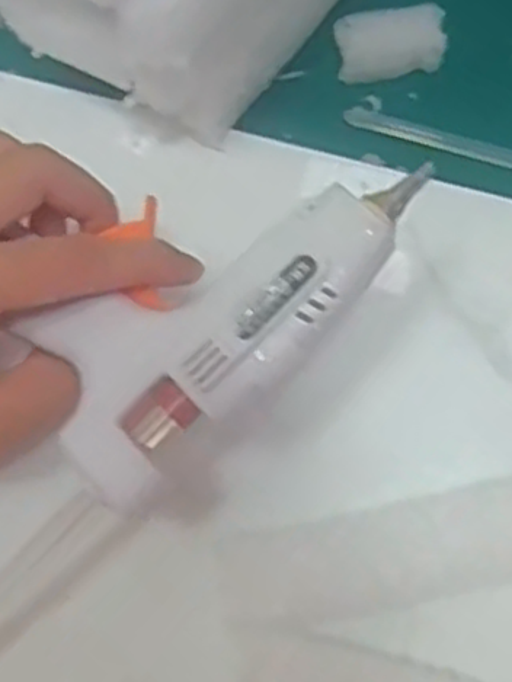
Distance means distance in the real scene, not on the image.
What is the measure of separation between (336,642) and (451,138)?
0.721 feet

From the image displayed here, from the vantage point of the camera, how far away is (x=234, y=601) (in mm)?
339

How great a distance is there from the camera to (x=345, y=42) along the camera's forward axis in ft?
1.412

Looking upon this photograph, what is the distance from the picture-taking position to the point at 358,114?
0.432 metres

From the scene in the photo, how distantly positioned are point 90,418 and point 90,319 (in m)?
0.032

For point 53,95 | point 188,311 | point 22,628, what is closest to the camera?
point 188,311

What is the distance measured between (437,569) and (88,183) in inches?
6.92

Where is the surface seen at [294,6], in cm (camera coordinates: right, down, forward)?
(1.7, -14.3, 40.8)

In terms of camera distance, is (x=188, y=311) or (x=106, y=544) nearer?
(x=188, y=311)

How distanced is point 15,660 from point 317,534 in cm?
10.8

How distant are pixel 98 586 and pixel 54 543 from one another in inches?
0.82

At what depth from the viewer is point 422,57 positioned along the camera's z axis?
1.434 feet

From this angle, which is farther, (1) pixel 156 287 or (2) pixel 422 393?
(2) pixel 422 393

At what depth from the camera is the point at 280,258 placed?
0.970 ft

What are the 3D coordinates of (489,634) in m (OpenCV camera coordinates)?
(0.077, 0.096, 0.337)

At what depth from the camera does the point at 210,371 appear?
29.0cm

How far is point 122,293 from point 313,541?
0.111m

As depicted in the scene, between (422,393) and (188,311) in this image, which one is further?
(422,393)

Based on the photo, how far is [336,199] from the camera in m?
0.300

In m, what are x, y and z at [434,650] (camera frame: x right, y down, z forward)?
(0.058, 0.101, 0.335)

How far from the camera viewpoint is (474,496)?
353 millimetres

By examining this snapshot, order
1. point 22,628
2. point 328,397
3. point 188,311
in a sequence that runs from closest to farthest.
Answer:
point 188,311, point 22,628, point 328,397

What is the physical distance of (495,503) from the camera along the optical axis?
0.351 meters
